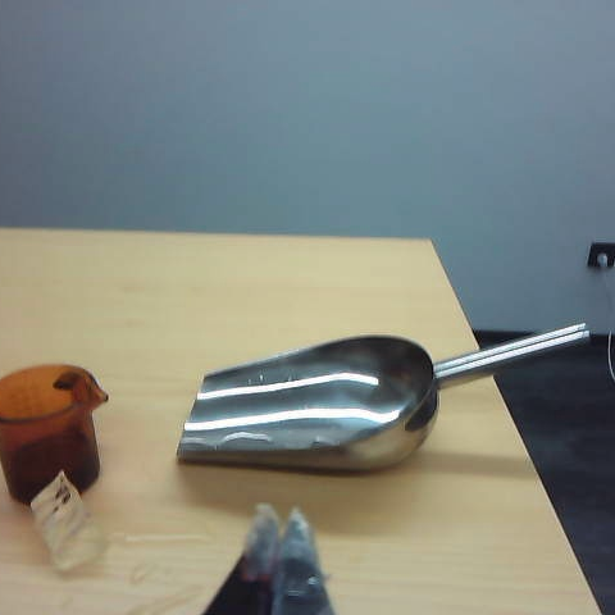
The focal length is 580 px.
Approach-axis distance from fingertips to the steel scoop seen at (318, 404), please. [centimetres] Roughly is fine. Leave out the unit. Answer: 24
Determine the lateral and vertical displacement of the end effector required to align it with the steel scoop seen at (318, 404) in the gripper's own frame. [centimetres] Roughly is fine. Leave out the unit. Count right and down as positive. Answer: -1, 18
